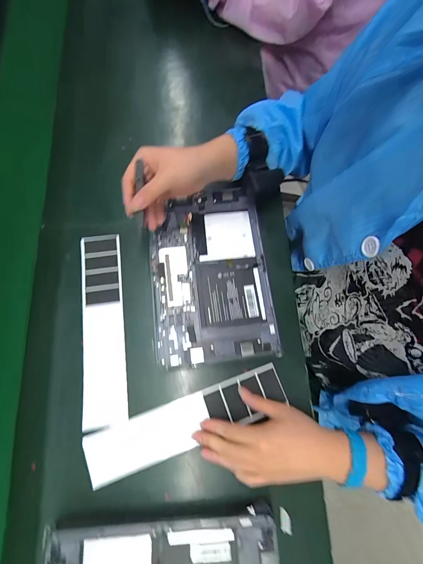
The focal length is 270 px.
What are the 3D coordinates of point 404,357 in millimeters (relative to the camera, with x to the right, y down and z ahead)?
(179, 70, 256)

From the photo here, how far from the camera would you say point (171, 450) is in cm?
35.5

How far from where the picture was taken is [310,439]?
316 millimetres

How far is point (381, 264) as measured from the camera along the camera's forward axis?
26.8 centimetres

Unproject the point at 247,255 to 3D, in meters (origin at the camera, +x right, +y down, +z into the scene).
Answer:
(0.053, -0.039, 0.404)

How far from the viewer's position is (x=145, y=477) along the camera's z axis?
0.355 metres

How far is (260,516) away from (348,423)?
233 millimetres

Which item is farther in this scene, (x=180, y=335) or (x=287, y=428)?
(x=180, y=335)

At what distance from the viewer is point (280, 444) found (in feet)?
1.017

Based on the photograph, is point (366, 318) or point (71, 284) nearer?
point (366, 318)

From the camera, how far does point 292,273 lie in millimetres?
460

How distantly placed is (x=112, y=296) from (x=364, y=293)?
0.333 m

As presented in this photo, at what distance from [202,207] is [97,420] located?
33.3cm

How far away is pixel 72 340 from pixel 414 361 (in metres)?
0.427

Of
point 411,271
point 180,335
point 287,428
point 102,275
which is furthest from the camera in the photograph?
point 102,275

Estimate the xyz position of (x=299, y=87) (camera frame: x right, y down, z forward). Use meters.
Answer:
(0.238, -0.529, 0.743)

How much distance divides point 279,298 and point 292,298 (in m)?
0.021

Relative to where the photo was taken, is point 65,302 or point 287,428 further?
point 65,302

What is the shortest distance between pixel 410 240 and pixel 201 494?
37.1 centimetres

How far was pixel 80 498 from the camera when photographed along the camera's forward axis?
13.57 inches

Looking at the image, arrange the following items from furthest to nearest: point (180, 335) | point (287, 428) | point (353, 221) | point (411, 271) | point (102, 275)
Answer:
point (102, 275) > point (180, 335) > point (287, 428) > point (353, 221) > point (411, 271)

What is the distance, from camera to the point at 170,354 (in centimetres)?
36.3

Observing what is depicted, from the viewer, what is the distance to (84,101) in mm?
570
